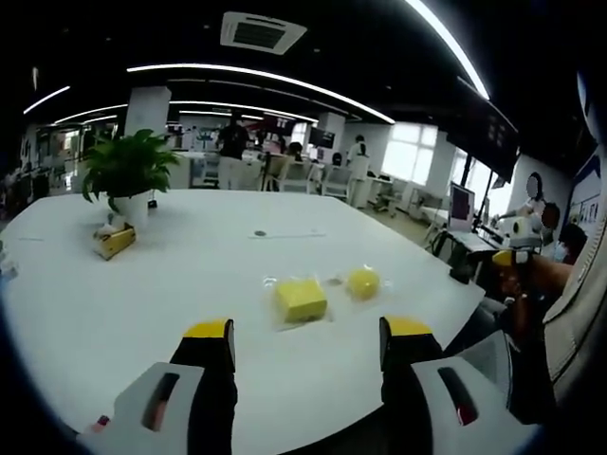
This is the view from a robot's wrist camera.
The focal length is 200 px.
3D distance between the square yellow silicone block near (301, 300) and the rounder yellow block near (362, 282): 172 mm.
direct distance the spot at (168, 229)–the white table near (142, 284): 278 mm.
the square yellow silicone block near (301, 300) compared to the rounder yellow block near (362, 282), nearer: The square yellow silicone block.
